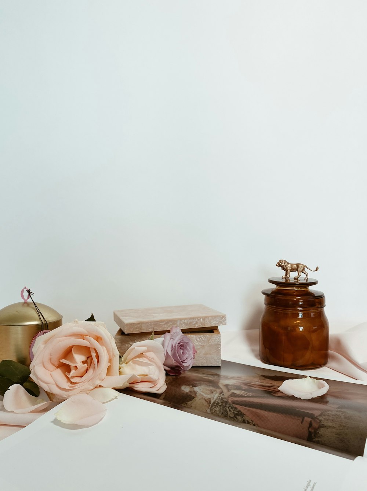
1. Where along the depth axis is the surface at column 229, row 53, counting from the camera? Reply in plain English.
The estimated depth of the surface at column 229, row 53 from the camera is 80.3 cm.
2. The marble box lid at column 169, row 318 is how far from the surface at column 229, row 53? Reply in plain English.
The Euclidean distance from the surface at column 229, row 53 to the marble box lid at column 169, row 318 measures 42.9 cm.
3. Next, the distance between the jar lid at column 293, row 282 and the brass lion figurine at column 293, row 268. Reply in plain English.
In the real scene, the jar lid at column 293, row 282 and the brass lion figurine at column 293, row 268 are separated by 2.9 cm, point to point.
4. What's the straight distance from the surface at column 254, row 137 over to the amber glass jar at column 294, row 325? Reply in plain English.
The surface at column 254, row 137 and the amber glass jar at column 294, row 325 are 31.4 cm apart.
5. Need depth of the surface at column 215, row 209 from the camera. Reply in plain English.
The camera depth at the surface at column 215, row 209 is 80.8 cm.
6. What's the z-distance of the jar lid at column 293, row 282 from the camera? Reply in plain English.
The image puts the jar lid at column 293, row 282 at a depth of 66.1 cm.
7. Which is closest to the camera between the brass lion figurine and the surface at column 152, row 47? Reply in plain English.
Between the brass lion figurine and the surface at column 152, row 47, the one more in the foreground is the brass lion figurine.
